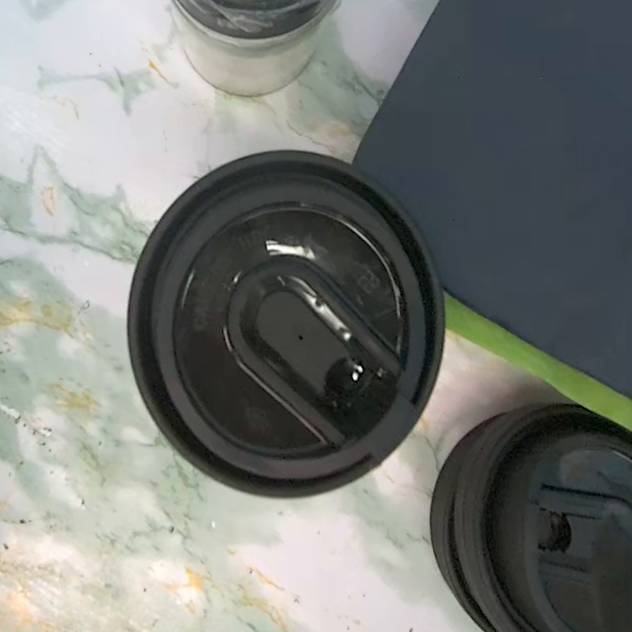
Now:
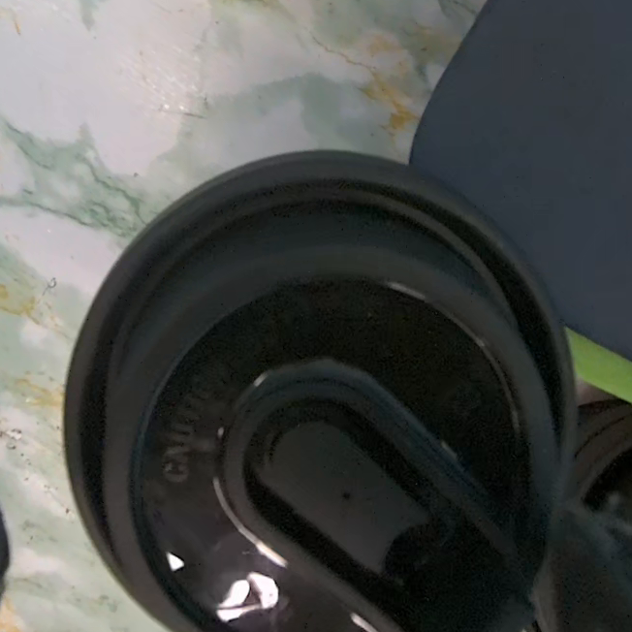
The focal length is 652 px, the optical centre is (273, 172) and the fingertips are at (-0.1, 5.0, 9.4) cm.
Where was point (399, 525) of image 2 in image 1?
[332, 359]
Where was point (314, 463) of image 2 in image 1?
[283, 318]
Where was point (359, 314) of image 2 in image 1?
[306, 229]
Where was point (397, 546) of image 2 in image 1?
[332, 372]
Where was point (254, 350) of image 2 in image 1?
[246, 247]
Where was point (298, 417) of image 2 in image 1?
[273, 286]
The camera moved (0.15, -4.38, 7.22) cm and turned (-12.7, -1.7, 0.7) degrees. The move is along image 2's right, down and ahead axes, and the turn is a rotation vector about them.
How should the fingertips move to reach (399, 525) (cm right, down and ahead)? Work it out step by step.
Same point in image 1: (332, 359)
Lens distortion: small
With the camera's turn undone = (332, 359) rotated by (12.7, 1.7, -0.7) degrees = (350, 209)
Parallax in y = 209 - 525 = -316 px
Pixels from centre = 209 - 172 = 37 px
Depth = (focal length * move down - pixels from centre * move ahead) / parallax = (652 * (-4.38) - 37 * 7.22) / (-316) = (-2855.76 - 267.14) / (-316) = -3122.9 / (-316) = 9.9 cm
Right of the camera ~ 1.9 cm
Down from the camera ~ 5.1 cm
Offset = (right, down, depth) - fingertips = (1.9, 5.1, 9.9) - (-0.1, 5.0, 9.4) = (2.0, 0.1, 0.5) cm
If I closed now, would that point be between the fingertips? maybe
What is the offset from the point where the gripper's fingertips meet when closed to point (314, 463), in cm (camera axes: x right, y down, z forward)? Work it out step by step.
Same point in image 1: (283, 318)
Lens distortion: small
With the camera's turn undone = (283, 318) rotated by (12.7, 1.7, -0.7) degrees = (303, 171)
Parallax in y = 171 - 463 = -292 px
Pixels from centre = 171 - 172 = -1 px
Depth = (focal length * move down - pixels from centre * move ahead) / parallax = (652 * (-4.38) - (-1) * 7.22) / (-292) = (-2855.76 - (-7.22)) / (-292) = -2848.54 / (-292) = 9.8 cm
Right of the camera ~ 0.6 cm
Down from the camera ~ 4.1 cm
Offset = (right, down, depth) - fingertips = (0.6, 4.1, 9.8) - (-0.1, 5.0, 9.4) = (0.7, -0.9, 0.4) cm
If I closed now, would that point be between the fingertips? maybe
